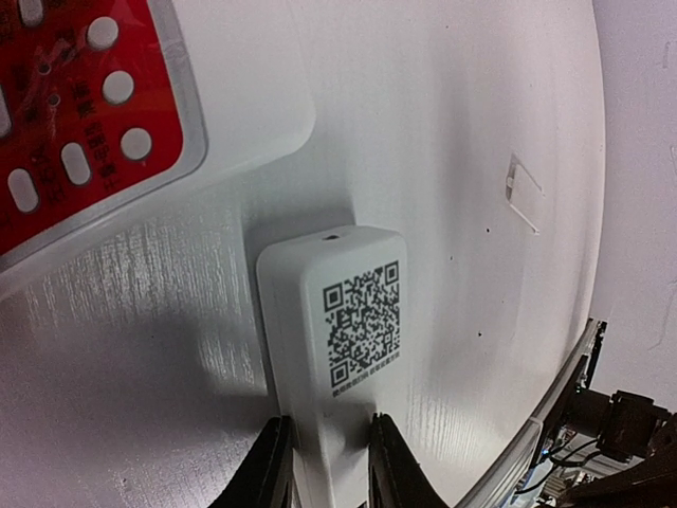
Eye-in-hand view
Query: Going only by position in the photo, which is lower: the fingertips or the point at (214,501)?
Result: In the photo, the point at (214,501) appears lower than the fingertips.
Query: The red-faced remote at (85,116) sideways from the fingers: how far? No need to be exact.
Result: For the red-faced remote at (85,116): 4 centimeters to the left.
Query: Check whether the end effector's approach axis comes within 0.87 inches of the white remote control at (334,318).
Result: no
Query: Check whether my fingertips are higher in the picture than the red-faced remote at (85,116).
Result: No.
